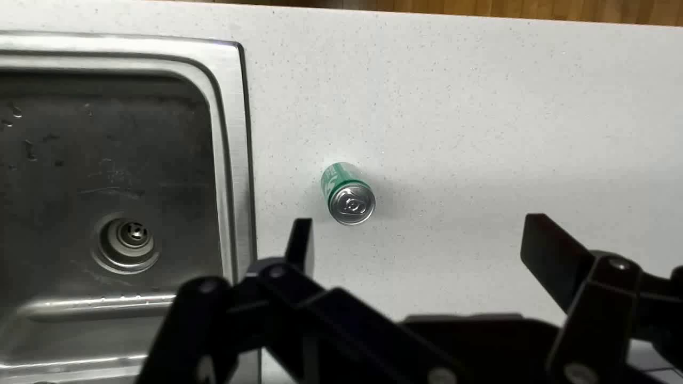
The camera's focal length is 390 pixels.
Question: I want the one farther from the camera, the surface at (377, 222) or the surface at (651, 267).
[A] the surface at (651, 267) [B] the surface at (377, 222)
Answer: [A]

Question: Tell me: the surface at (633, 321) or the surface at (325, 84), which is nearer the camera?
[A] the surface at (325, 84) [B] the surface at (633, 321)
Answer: [B]

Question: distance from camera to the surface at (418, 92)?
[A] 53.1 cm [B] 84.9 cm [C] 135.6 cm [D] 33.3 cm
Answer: [A]

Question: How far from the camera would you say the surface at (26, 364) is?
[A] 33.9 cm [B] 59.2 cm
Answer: [B]

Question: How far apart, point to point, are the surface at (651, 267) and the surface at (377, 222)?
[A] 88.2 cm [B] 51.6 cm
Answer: [B]

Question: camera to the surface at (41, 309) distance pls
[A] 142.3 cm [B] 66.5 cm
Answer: [B]

